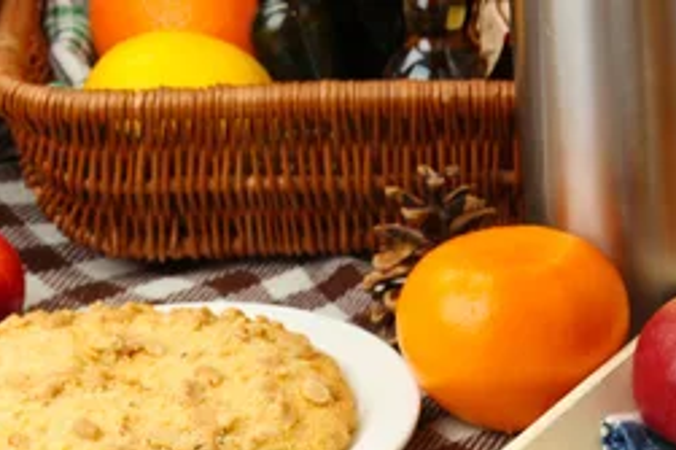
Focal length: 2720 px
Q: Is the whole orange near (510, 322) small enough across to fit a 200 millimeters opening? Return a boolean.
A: True
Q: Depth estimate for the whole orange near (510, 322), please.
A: 983 millimeters
